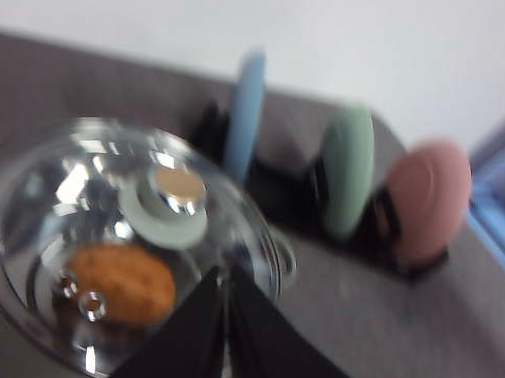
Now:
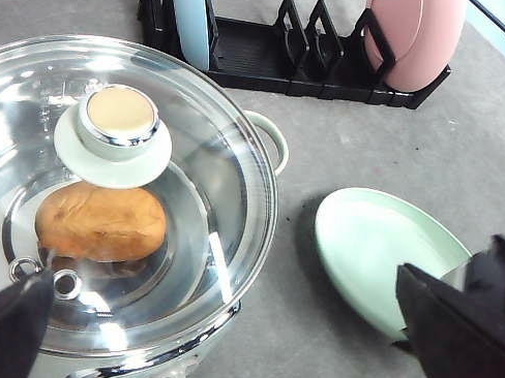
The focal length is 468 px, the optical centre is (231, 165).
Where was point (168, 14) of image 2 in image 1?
[218, 147]
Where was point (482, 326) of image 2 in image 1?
on the gripper
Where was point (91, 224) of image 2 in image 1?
[114, 276]
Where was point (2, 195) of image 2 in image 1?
[46, 237]
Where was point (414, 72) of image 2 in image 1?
[416, 248]
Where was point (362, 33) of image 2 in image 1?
[375, 205]
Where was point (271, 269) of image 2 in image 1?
out of view
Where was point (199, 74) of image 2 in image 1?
[236, 186]
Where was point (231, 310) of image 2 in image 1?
out of view
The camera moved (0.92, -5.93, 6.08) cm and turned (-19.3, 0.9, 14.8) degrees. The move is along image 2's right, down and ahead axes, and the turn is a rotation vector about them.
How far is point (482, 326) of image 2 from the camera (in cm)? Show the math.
Same point in image 1: it moves with the camera, so can't triangulate
Depth by eye ≈ 8.3 cm
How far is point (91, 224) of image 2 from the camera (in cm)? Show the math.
Same point in image 1: (114, 276)
Lens distortion: small
Corrected for the turn = (114, 276) rotated by (19.3, -0.9, -14.8) degrees = (121, 144)
Parallax in y = 144 − 224 = -80 px
Pixels from centre = 144 − 165 = -21 px
Depth = (focal length × move down − pixels from centre × move ahead) ÷ parallax = (468 × (-5.93) − (-21) × 6.08) ÷ (-80) = (-2775.24 − (-127.68)) ÷ (-80) = -2647.56 ÷ (-80) = 33.1 cm
